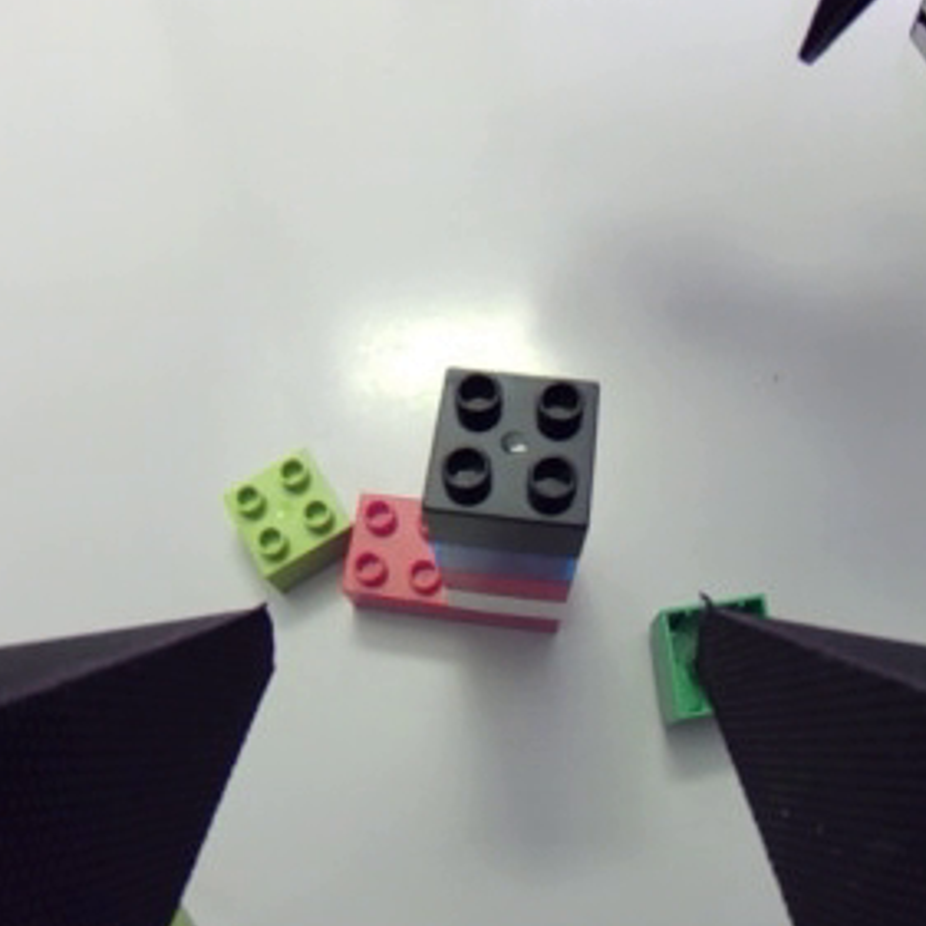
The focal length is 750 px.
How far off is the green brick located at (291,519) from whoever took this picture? 21.9 centimeters
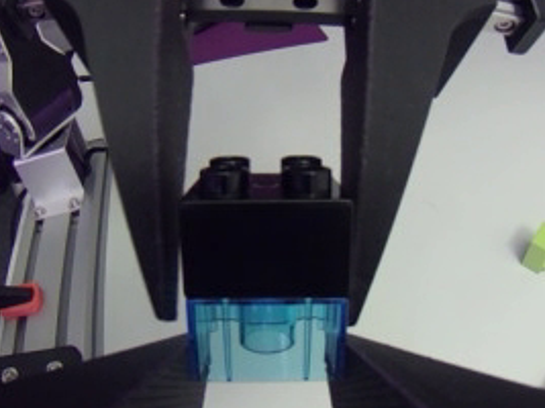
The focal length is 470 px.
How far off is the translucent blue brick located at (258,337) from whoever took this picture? 9.6 centimeters
